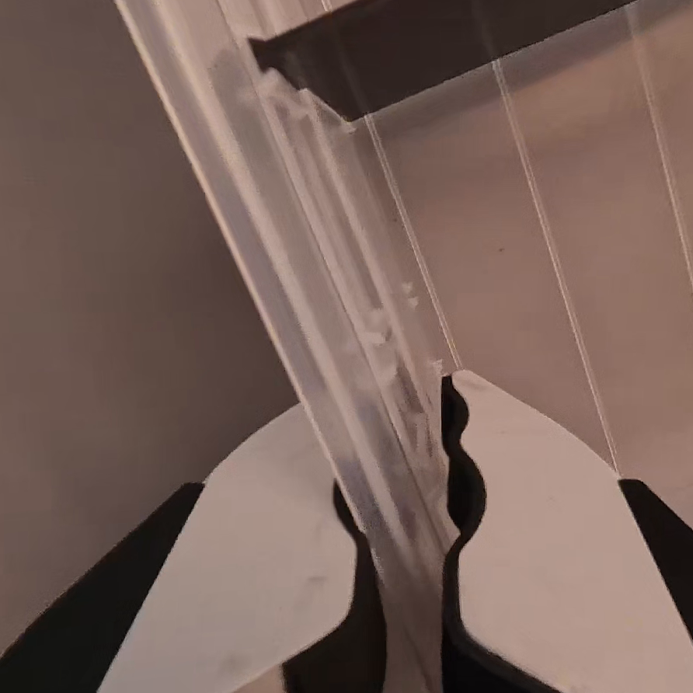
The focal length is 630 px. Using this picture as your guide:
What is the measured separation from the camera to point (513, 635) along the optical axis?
0.07 meters

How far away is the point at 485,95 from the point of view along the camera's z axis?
165 millimetres

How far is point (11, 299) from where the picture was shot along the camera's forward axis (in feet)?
0.62

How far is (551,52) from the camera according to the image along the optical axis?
6.36 inches

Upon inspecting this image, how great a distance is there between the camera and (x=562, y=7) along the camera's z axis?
14.0 cm

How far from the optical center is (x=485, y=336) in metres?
0.18

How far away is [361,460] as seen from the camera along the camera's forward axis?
91mm

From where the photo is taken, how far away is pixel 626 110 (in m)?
0.16
